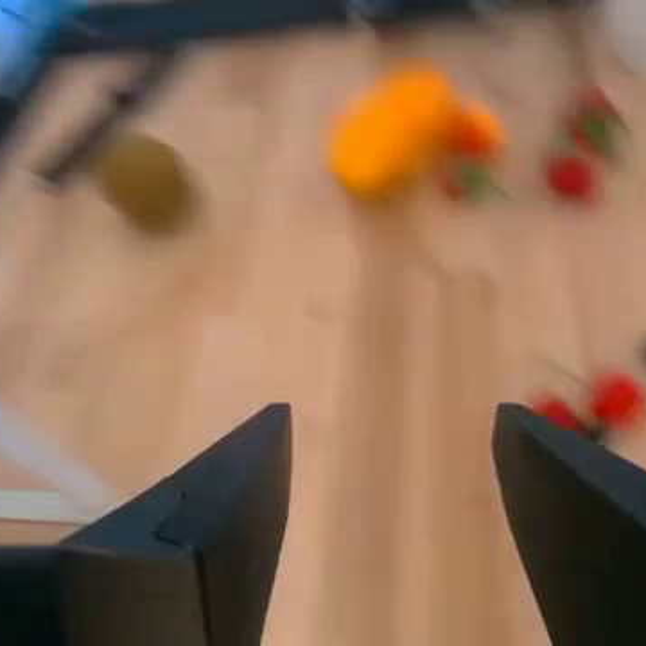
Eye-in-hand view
From the wrist camera's view, which side of the red strawberry at (571,178) faces toward the gripper: right or left? left
Looking through the wrist camera, on which side of the gripper would you find the red berry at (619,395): right or left? right
